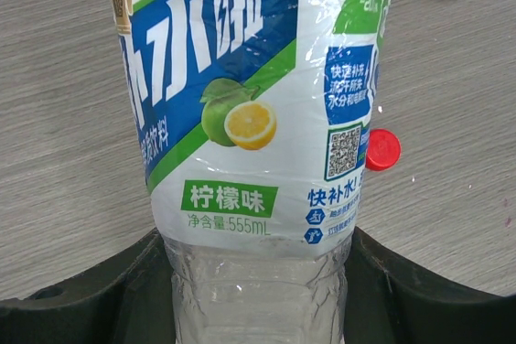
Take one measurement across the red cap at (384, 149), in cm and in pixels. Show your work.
True span ≈ 3.1 cm
Opposite edges: (381, 170), (387, 130)
Apparent span = √((387 − 381)² + (170 − 130)²) = 40 px
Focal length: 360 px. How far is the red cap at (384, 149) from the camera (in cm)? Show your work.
Depth = focal length × true span ÷ apparent span = 360 × 3.1 ÷ 40 = 27.9 cm
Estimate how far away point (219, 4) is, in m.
0.072
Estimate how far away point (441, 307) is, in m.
0.056
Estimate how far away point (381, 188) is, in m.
0.280
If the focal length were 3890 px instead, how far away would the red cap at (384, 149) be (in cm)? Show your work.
Depth = focal length × true span ÷ apparent span = 3890 × 3.1 ÷ 40 = 301.5 cm
